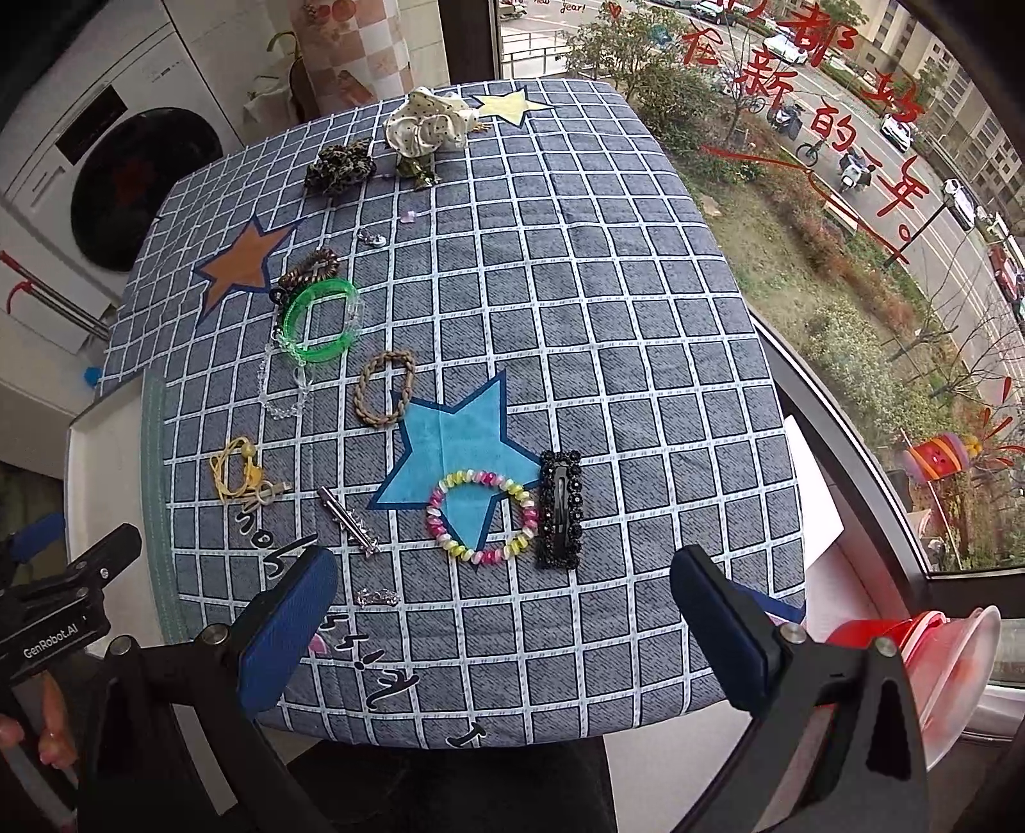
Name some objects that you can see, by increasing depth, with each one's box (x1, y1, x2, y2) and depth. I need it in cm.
silver hair clip: [354, 588, 399, 607]; 25.1 cm
colorful beaded bracelet: [425, 470, 537, 565]; 25.4 cm
silver hair clip: [317, 486, 379, 559]; 26.0 cm
black beaded hair clip: [537, 451, 583, 570]; 26.4 cm
brown braided bracelet: [353, 351, 416, 427]; 28.2 cm
white scrunchie: [384, 88, 477, 158]; 29.7 cm
clear beaded bracelet: [258, 331, 313, 420]; 29.8 cm
green bangle: [280, 277, 359, 363]; 31.3 cm

